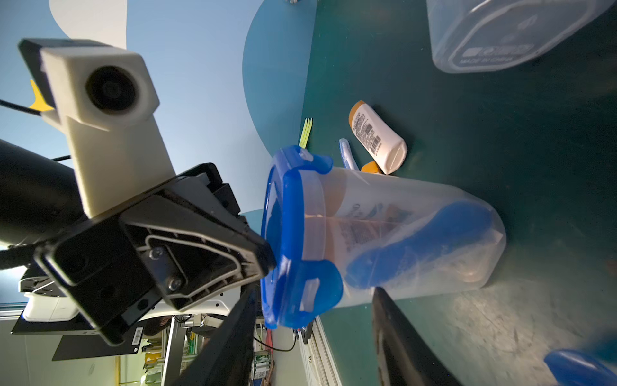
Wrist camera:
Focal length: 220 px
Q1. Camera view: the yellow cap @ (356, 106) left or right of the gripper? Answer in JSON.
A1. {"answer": "right"}

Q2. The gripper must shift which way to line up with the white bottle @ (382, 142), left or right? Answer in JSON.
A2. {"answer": "right"}

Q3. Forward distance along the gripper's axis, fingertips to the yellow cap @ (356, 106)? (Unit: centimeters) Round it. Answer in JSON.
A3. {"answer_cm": 25}

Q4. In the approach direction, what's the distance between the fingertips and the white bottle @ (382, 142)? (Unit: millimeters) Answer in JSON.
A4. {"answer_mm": 162}

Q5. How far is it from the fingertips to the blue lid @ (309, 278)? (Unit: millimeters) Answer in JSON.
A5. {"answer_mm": 11}

